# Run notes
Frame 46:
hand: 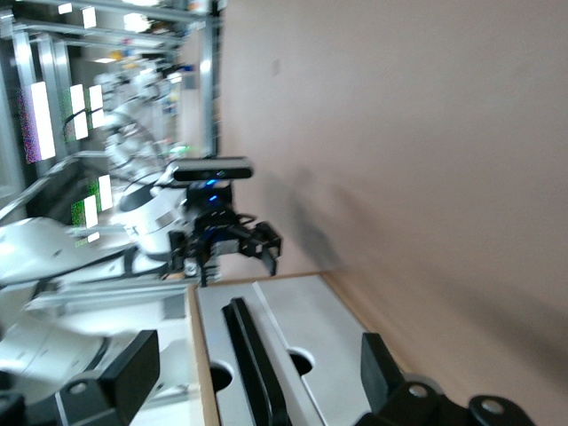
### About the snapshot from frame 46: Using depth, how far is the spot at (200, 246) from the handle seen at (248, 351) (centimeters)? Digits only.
18.4

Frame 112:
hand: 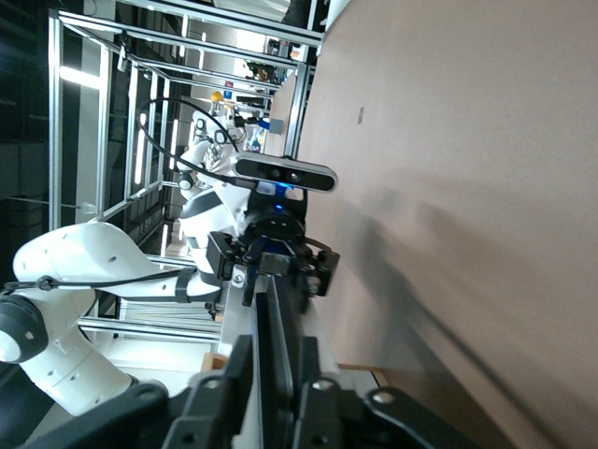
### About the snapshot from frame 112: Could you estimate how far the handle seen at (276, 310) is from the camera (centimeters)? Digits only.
21.1

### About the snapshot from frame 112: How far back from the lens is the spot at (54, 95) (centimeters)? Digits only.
195.7

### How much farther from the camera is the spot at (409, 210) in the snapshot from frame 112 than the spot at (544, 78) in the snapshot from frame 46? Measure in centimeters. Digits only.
20.1

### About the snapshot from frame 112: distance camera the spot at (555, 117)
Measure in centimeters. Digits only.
23.3

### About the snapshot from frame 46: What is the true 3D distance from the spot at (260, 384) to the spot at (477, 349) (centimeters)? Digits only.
18.1

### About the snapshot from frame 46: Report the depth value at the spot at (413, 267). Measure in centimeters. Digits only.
33.9

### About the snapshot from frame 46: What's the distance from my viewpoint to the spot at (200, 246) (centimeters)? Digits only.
47.2

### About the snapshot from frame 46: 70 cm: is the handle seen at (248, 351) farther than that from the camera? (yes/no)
no

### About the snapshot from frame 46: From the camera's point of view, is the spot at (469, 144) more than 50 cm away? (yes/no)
no

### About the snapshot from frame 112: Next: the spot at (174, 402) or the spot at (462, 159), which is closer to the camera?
spot at (174, 402)

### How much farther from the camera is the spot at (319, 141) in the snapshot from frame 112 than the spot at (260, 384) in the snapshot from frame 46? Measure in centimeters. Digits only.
70.9

